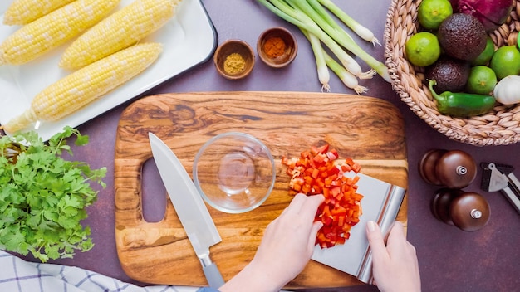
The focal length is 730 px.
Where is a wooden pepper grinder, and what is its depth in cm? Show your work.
Position in the image: (461, 209)
Edges: (432, 200), (488, 217)
Size in the image = sqrt((488 - 432)^2 + (217 - 200)^2) = 59 px
True size ≈ 8.8 cm
Depth = focal length * true size / size in the image = 730 * 8.8 / 59 = 108.9 cm
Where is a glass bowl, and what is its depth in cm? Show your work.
Position in the image: (234, 172)
Edges: (197, 153), (271, 191)
Size in the image = sqrt((271 - 197)^2 + (191 - 153)^2) = 83 px
True size ≈ 12.6 cm
Depth = focal length * true size / size in the image = 730 * 12.6 / 83 = 110.8 cm
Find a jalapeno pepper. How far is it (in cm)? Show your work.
Position in the image: (461, 103)
Edges: (434, 97), (492, 107)
Size in the image = sqrt((492 - 434)^2 + (107 - 97)^2) = 59 px
True size ≈ 8.5 cm
Depth = focal length * true size / size in the image = 730 * 8.5 / 59 = 105.2 cm
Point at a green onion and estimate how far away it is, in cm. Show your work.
Position in the image: (319, 60)
Edges: (311, 33), (328, 91)
Size in the image = sqrt((328 - 311)^2 + (91 - 33)^2) = 60 px
True size ≈ 9.5 cm
Depth = focal length * true size / size in the image = 730 * 9.5 / 60 = 115.6 cm
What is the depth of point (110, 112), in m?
1.147
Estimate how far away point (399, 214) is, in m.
1.109
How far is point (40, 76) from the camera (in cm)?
114.6
